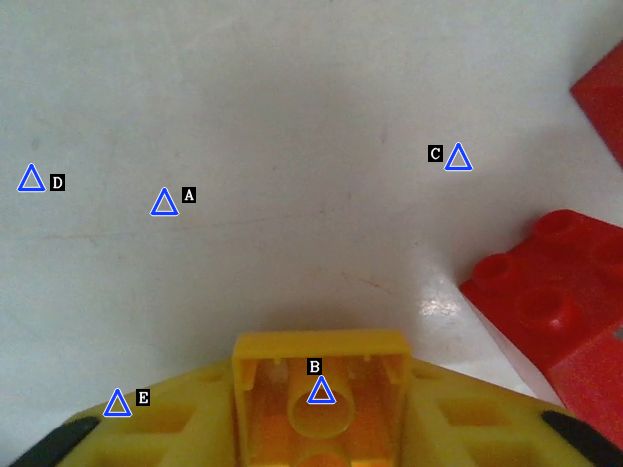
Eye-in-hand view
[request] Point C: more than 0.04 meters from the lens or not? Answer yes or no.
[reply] yes
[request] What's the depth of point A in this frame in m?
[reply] 0.080 meters
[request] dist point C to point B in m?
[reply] 0.057 meters
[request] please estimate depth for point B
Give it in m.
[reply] 0.077 meters
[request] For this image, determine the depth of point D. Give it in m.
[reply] 0.076 meters
